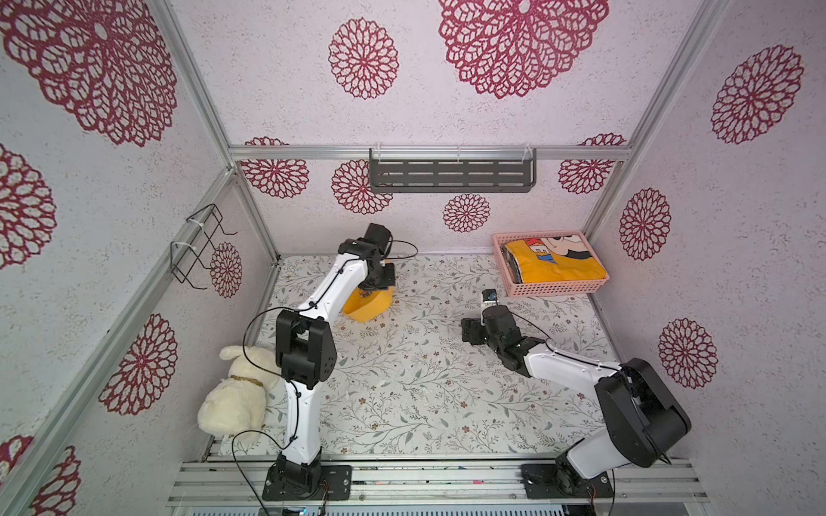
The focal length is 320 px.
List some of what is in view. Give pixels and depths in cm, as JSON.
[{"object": "pink plastic basket", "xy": [513, 289], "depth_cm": 107.0}, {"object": "yellow cartoon folded shirt", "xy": [550, 259], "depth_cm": 112.0}]
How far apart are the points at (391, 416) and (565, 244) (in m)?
0.864
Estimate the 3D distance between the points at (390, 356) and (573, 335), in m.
0.583
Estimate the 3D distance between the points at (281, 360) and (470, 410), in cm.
53.0
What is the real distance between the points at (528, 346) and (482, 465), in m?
0.346
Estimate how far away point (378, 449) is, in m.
0.808
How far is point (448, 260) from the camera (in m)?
1.233
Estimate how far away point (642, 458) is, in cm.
45.3
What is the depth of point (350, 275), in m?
0.638
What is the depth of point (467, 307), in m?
1.094
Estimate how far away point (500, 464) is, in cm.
79.6
